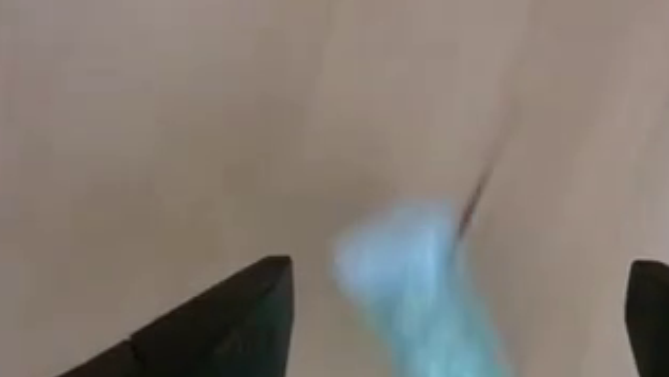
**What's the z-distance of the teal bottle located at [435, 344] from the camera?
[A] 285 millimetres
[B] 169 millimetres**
B

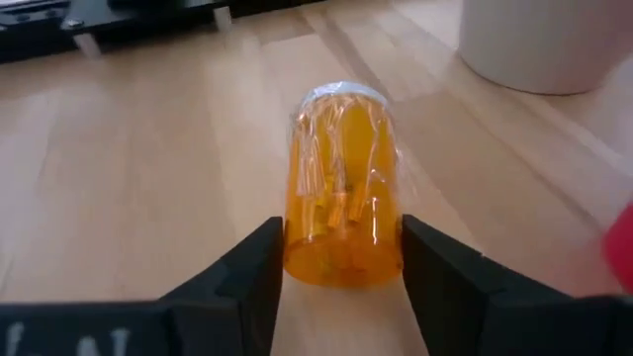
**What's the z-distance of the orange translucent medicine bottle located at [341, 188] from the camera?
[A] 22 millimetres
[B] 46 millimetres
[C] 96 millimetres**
C

